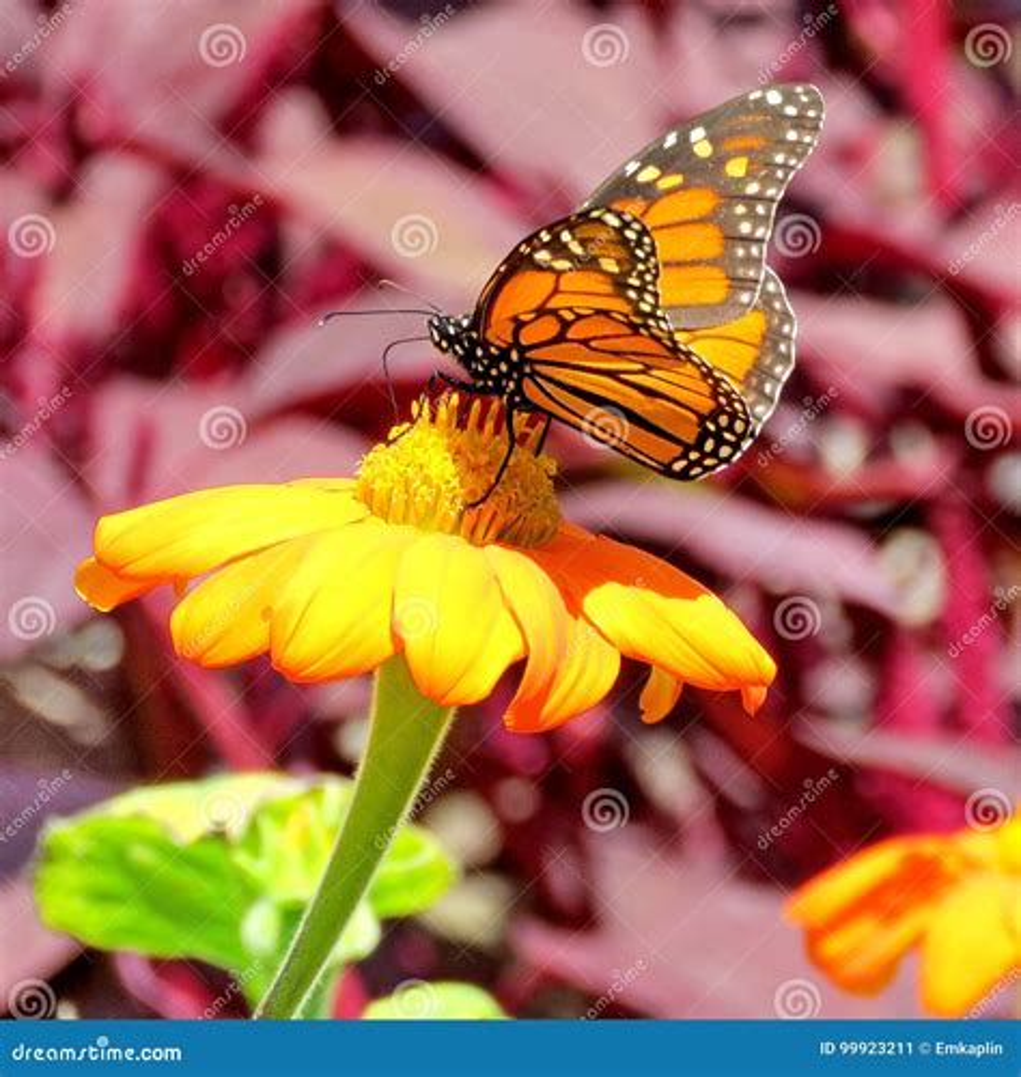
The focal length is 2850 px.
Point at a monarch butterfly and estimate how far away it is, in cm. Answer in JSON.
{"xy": [653, 296], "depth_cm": 31.6}
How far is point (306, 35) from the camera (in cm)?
37.1
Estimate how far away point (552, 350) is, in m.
0.336
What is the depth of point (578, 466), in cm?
36.3
